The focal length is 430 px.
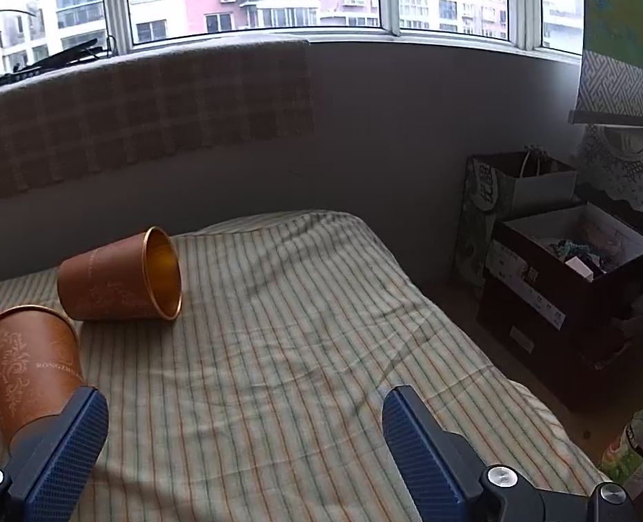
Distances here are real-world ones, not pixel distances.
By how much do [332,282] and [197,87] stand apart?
289mm

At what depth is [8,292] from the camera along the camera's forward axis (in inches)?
13.21

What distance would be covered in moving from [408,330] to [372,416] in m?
0.085

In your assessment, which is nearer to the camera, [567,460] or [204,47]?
[567,460]

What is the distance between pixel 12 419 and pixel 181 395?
0.354 ft

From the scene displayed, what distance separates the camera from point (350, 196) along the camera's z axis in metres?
0.618

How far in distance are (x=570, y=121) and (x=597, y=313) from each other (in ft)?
1.322

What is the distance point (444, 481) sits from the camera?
0.073 m

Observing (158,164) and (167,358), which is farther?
(158,164)

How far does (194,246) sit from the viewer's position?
0.395m

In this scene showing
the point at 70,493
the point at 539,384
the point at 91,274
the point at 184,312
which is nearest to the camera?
the point at 70,493

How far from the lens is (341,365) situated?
0.271m

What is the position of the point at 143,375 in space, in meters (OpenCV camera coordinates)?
(-0.116, 0.076, 0.257)

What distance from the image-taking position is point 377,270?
0.369 m

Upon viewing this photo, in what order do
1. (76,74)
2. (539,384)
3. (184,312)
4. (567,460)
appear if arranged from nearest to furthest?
(567,460) < (184,312) < (76,74) < (539,384)

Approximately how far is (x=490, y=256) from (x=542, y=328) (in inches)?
5.40

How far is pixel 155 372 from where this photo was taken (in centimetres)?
26.0

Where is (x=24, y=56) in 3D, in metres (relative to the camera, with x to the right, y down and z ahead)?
(-0.818, -0.613, 0.895)

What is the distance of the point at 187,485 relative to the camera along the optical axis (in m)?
0.188

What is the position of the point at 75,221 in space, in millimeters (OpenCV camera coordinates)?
(-298, -52, 456)

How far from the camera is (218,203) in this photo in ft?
1.744

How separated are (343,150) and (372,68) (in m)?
0.124
